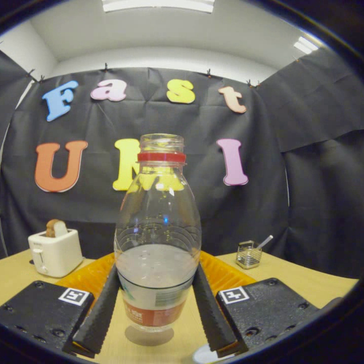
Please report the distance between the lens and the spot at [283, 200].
942 mm
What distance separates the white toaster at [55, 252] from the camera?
341 mm
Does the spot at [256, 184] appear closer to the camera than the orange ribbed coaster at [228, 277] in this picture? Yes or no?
no
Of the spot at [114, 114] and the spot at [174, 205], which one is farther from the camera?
the spot at [114, 114]
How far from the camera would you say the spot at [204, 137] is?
906 mm
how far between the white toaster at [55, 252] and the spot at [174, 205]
491 mm
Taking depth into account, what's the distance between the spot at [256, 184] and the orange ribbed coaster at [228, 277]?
928 mm
